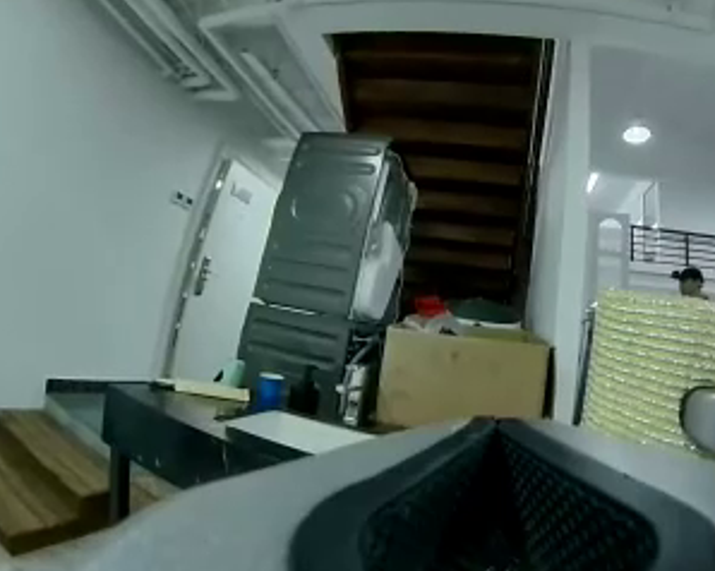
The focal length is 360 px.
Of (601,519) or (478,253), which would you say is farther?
(478,253)

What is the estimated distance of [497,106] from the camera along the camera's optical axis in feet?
6.213

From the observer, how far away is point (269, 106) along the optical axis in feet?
8.962

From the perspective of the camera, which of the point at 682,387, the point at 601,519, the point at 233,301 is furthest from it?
the point at 233,301

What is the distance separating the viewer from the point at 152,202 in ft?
8.941

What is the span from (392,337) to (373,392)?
0.614ft

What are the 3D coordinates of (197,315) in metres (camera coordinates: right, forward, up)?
(-1.398, 3.295, -0.272)

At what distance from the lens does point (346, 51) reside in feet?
6.614

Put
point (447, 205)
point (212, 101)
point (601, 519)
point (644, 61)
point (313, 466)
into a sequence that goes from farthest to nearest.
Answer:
point (212, 101)
point (447, 205)
point (644, 61)
point (313, 466)
point (601, 519)

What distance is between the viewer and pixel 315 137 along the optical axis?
1734 mm

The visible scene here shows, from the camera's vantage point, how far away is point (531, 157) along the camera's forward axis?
204.0 cm

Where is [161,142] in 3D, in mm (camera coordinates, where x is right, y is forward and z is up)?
(-1521, 2648, 1006)

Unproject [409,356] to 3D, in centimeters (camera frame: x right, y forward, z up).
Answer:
(15.3, 113.4, -22.3)

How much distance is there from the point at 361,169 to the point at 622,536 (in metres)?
1.669

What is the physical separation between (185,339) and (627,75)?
380.2 cm

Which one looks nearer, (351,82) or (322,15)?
(322,15)

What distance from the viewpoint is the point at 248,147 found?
3470mm

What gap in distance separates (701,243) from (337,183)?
2689 mm

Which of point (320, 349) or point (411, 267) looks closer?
point (320, 349)

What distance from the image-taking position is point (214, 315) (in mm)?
3484

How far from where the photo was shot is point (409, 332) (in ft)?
3.742

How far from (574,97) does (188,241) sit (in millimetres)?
3014

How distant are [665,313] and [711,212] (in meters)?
3.278
